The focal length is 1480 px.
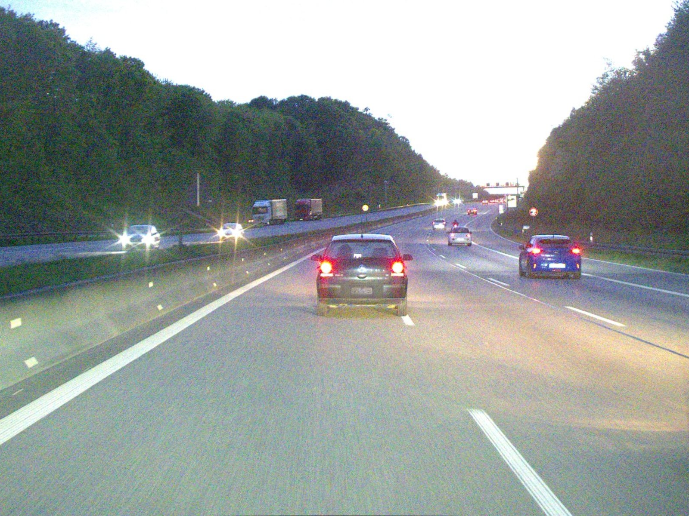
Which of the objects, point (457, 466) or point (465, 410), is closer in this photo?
point (457, 466)

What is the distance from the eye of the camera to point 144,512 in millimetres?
7860

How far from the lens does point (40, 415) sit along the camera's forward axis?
11.8 metres

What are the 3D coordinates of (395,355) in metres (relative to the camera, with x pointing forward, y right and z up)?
(17.77, 0.62, -1.17)

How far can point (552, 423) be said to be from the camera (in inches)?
462

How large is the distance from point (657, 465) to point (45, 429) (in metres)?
4.43

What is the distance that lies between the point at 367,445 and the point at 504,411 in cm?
236

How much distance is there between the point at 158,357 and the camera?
56.0 ft

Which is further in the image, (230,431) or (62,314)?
(62,314)

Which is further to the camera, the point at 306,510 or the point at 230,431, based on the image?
the point at 230,431

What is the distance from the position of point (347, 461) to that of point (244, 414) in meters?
2.60

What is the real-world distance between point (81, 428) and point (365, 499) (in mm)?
3506

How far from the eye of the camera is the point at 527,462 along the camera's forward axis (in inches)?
385

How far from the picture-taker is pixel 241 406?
1253cm

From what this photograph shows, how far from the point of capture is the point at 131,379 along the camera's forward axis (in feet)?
47.9

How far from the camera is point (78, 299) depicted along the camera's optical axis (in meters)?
17.9

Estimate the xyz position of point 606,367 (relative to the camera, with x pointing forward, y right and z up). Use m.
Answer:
(16.71, 2.97, -1.23)

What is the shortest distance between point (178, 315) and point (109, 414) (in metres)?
12.7

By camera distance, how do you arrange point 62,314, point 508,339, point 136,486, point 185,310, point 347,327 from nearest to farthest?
1. point 136,486
2. point 62,314
3. point 508,339
4. point 347,327
5. point 185,310

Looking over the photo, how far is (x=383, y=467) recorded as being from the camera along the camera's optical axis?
9.48m

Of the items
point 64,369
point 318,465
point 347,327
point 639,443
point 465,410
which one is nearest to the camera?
point 318,465

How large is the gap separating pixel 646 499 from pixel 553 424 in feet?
10.6

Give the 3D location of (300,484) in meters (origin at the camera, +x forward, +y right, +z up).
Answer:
(8.83, -0.27, -1.35)
